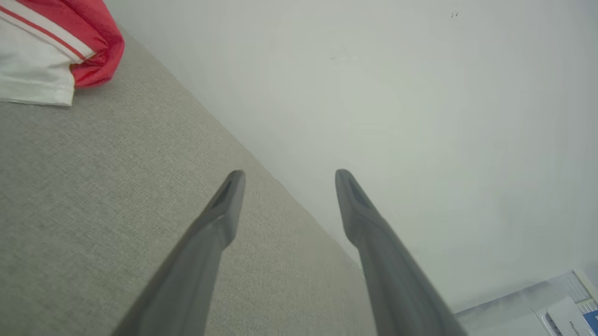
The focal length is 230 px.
- Find the depth of the spot at 273,123. No need to be exact. Answer in a sentence.
- Its depth is about 621 millimetres.
- whats closer to the camera the spot at 350,269 or the spot at 59,184
Answer in a sentence.
- The nearer one is the spot at 59,184.
- So which is further, the spot at 364,135 or the spot at 322,17? Answer in a sentence.
- I'd go with the spot at 364,135.
- Compute the depth of the spot at 520,126 in camera coordinates. No need to be exact. Answer in a sentence.
- It's 618 millimetres away.
- At what distance from the camera does the spot at 458,75 appear? No need to be exact. Answer in a sentence.
- It's 563 millimetres away.
- Can you estimate how far the spot at 520,126 is from the spot at 273,123? No need to be exact. Tell me briefly.
- Just about 700 millimetres.
- Determine the distance from the spot at 350,269 to the spot at 322,17. No need to be exact. Answer in a sentence.
- It's about 594 millimetres.
- Estimate the distance that separates the spot at 364,135 and the spot at 59,184. No need to be exact. Tell me briefly.
- Looks like 605 millimetres.
